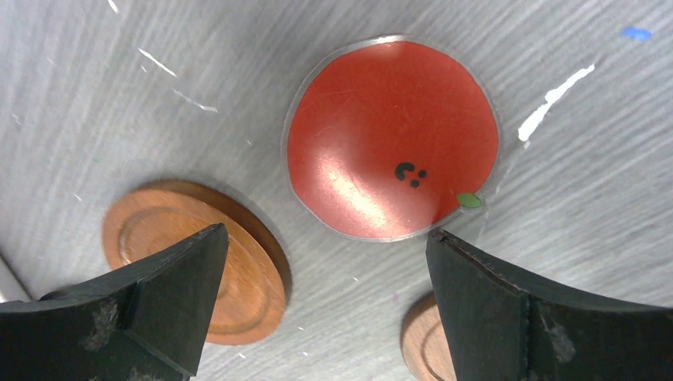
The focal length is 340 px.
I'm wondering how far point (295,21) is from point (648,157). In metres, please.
~0.129 m
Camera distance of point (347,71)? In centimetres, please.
~12.2 cm
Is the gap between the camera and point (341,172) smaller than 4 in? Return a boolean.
false
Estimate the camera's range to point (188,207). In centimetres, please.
~16.2 cm
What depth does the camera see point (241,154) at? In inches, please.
~6.0 in
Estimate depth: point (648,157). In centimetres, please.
~11.5 cm
